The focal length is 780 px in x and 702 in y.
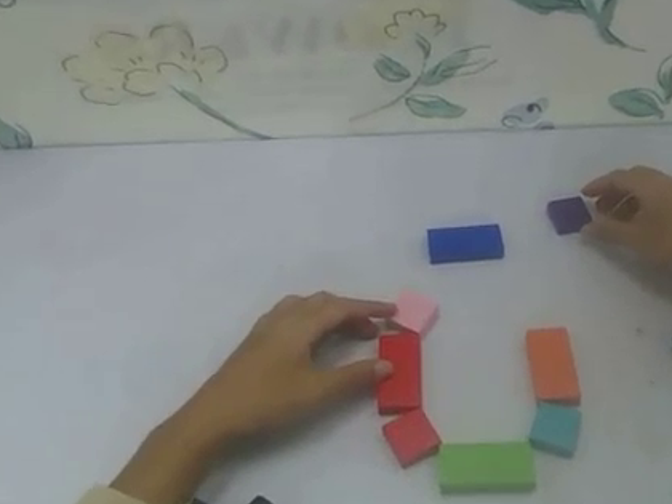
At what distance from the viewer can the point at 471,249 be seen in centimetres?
62.0

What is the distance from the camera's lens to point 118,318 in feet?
2.072

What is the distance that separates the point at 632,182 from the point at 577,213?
6.6 cm

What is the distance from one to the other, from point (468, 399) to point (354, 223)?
0.194 m

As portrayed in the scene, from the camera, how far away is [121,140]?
73.8 cm

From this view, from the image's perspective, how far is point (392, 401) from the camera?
0.549 m

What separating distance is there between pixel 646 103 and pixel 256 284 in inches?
15.36

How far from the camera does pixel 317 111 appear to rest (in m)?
0.701

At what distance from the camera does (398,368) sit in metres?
0.564

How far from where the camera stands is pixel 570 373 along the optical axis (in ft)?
1.794

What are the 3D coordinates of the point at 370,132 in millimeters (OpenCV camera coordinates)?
(32, -124, 721)

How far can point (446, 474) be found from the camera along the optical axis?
0.517 metres

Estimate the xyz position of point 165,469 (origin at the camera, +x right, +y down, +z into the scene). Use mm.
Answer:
(-95, 136, 484)

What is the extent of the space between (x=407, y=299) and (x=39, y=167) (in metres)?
0.367

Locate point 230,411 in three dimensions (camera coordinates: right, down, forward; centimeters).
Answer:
(-6.1, 10.3, 49.3)

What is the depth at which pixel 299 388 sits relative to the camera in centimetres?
51.1
